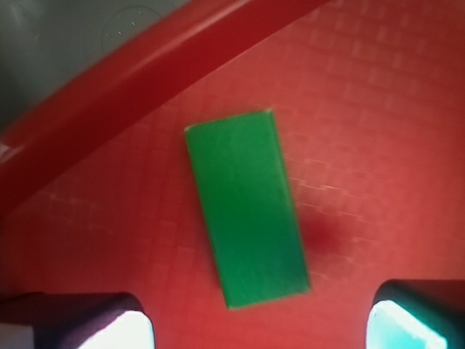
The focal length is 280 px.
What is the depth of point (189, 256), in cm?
10.4
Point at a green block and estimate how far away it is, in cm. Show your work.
Position in the image: (247, 206)
Edges: (227, 118), (269, 301)
Size in pixels = sqrt((269 - 227)**2 + (301 - 118)**2) = 188 px
True size ~ 6.1 cm
Depth = focal length * true size / size in pixels = 280 * 6.1 / 188 = 9.1 cm
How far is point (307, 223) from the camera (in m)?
0.106
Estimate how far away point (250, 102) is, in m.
0.101
